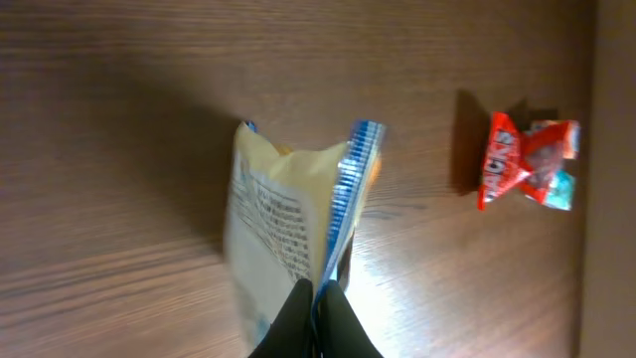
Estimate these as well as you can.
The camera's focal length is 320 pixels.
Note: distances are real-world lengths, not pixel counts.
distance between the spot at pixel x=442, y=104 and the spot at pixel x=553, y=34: 24.4 cm.
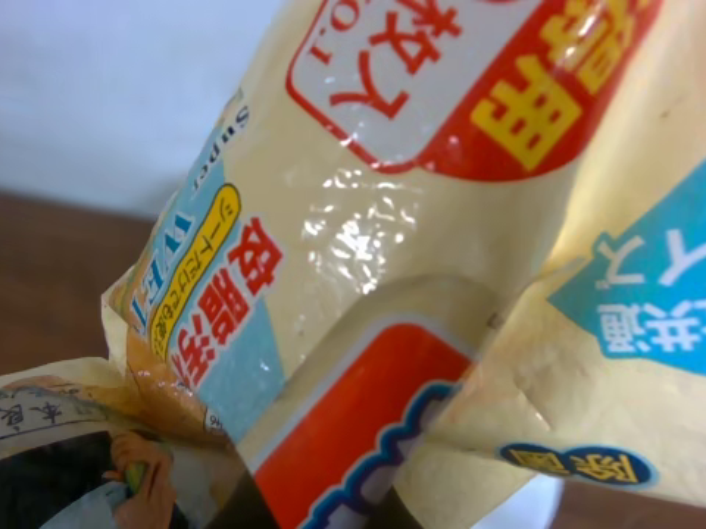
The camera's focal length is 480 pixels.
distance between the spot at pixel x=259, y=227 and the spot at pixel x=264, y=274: 0.7 cm.
